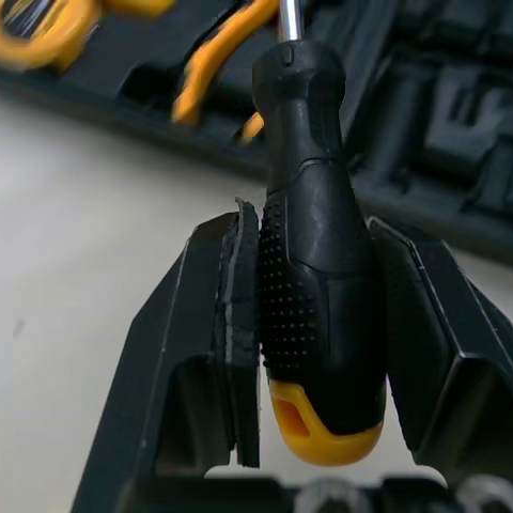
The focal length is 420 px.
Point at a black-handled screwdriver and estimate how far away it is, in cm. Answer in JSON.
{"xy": [313, 267], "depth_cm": 7.8}
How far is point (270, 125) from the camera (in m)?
0.102
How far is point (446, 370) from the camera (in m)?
0.059
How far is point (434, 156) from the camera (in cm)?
19.7
